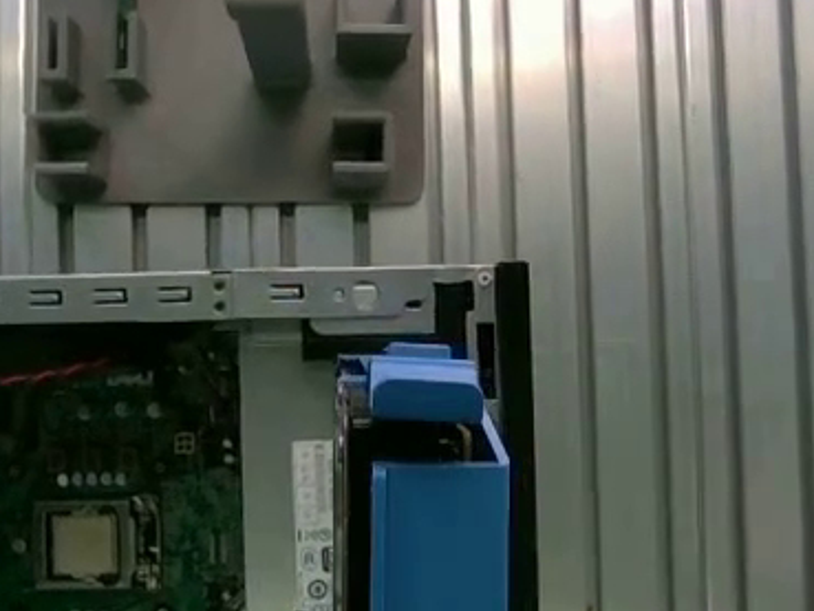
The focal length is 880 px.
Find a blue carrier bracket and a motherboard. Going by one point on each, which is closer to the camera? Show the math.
Blue carrier bracket: at (435, 510), depth ~ 12.4 cm
Motherboard: at (14, 499), depth ~ 44.5 cm
Comparison: 12.4 < 44.5
Answer: blue carrier bracket
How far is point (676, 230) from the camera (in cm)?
47.1
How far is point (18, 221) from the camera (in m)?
0.47
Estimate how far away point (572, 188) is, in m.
0.47
